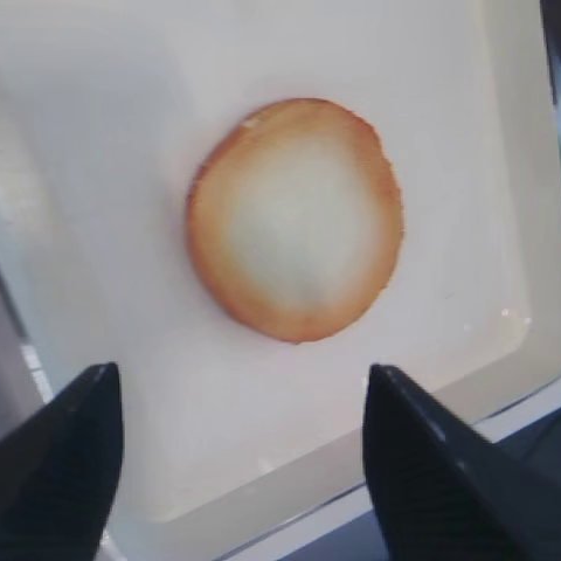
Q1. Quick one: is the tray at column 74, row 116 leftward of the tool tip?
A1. yes

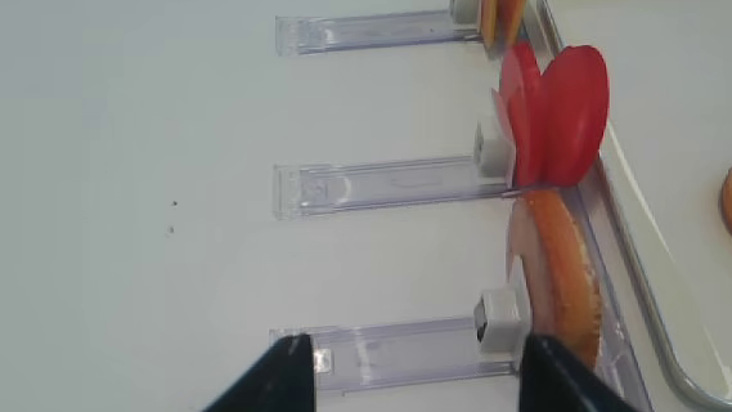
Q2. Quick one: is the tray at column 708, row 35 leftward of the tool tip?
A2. no

